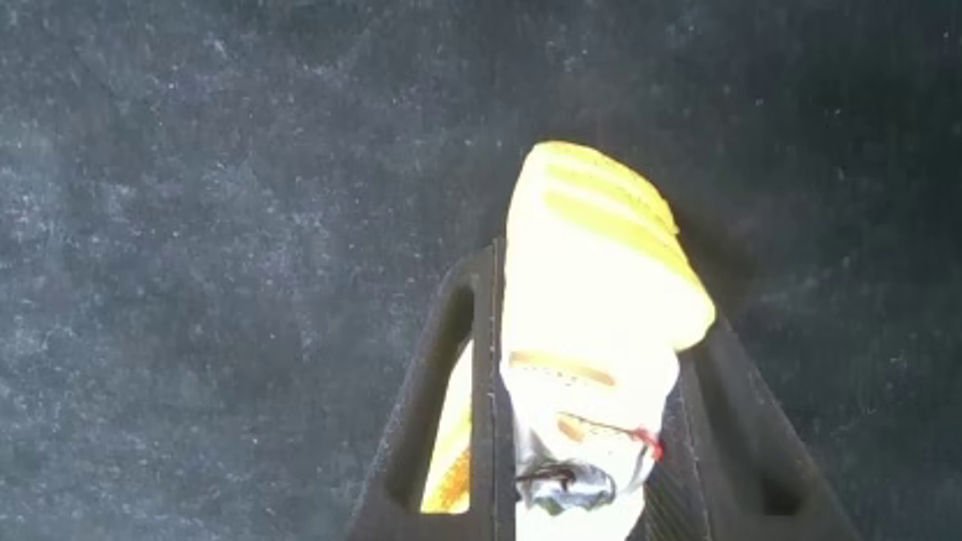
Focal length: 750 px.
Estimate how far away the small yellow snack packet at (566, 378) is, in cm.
9.2
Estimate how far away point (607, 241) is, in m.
0.09
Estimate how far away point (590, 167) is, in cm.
10.5
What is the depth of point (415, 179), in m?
0.11
